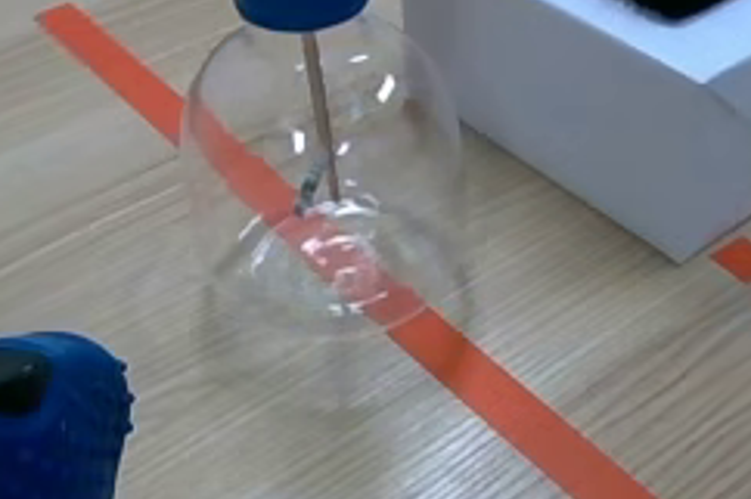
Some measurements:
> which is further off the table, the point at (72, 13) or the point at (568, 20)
It's the point at (568, 20).
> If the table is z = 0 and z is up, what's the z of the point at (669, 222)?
Its height is 1.7 cm.
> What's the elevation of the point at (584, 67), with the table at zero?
It's 5.9 cm up.
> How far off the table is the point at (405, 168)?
It's 6.5 cm up.
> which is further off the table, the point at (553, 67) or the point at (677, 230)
The point at (553, 67) is higher.
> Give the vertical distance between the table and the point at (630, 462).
It's 0.0 cm up.
